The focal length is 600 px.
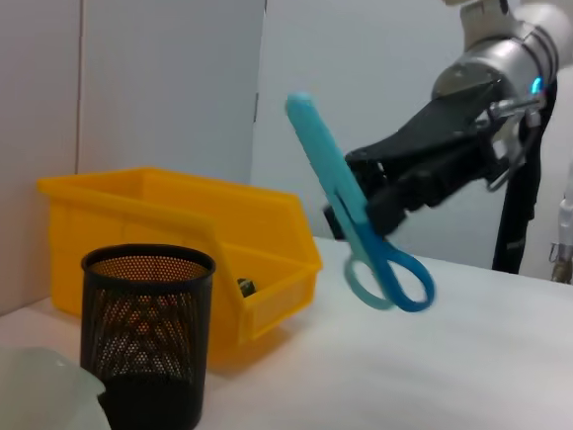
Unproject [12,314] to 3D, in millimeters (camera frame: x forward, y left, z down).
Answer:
(530, 240, 87)

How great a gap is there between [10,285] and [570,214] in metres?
2.144

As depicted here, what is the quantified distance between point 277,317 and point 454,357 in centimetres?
16.6

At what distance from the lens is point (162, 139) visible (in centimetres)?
70.7

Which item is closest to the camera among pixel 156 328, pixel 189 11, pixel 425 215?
pixel 156 328

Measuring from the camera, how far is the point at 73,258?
517 millimetres

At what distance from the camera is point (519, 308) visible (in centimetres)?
67.4

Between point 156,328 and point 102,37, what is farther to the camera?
point 102,37

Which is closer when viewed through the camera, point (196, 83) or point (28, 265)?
point (28, 265)

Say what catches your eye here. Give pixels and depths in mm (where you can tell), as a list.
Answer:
- pen holder (148,341): 351 mm
- scissors (357,223)

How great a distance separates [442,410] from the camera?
1.449ft

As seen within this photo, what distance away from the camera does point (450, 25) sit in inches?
33.85

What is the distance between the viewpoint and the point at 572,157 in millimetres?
2219

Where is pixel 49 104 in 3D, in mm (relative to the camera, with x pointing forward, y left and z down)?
(531, 208, -97)

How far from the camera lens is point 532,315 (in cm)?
65.7

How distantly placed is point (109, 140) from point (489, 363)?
42.0 centimetres

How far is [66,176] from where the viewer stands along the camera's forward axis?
534 mm

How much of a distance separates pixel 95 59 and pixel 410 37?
479 mm
